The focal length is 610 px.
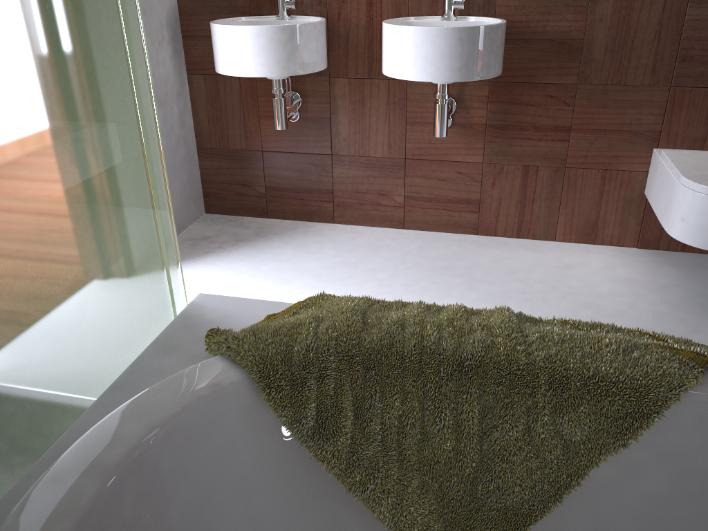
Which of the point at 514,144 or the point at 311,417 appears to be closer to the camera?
the point at 311,417

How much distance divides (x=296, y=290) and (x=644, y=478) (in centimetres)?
142

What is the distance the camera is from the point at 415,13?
2281 millimetres

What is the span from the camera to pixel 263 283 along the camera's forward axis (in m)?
2.25

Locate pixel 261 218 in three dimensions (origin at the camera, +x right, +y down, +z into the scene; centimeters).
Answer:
(-42, -21, 282)

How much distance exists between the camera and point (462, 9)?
7.34ft

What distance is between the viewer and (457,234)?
2624mm

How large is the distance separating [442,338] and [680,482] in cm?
43

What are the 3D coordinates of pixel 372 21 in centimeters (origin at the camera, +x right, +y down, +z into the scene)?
(7, -93, 233)

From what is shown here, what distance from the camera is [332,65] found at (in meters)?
2.44

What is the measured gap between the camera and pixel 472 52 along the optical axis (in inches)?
76.2

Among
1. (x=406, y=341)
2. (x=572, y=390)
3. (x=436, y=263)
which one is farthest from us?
(x=436, y=263)

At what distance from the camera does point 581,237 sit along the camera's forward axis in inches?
98.4

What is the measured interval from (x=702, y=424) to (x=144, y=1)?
223cm

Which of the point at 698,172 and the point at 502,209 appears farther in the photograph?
the point at 502,209

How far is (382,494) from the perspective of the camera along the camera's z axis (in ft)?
3.18

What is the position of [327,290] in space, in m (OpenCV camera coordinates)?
(-0.10, 0.09, 2.20)

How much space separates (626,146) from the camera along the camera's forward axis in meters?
2.31

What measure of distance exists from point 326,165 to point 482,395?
1.83 meters

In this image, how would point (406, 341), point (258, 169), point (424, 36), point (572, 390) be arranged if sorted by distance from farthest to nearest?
point (258, 169), point (424, 36), point (406, 341), point (572, 390)

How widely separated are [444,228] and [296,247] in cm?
64

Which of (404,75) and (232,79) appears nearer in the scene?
(404,75)

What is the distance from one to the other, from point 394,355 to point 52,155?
0.57 meters
